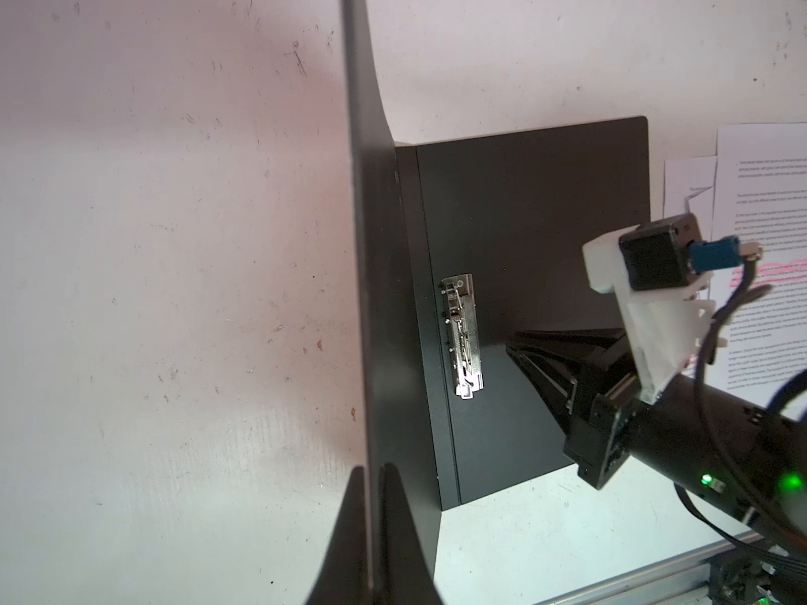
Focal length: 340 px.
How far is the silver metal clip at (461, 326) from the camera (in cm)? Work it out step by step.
Actual size ≈ 10.5 cm
Edges: (455, 276), (470, 398)
Apparent size = √((470 − 455)² + (398 − 276)²) = 123 px
Depth = focal length × actual size ÷ apparent size = 340 × 10.5 ÷ 123 = 29.0 cm
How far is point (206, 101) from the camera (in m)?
0.23
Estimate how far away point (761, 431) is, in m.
0.17
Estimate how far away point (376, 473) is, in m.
0.08
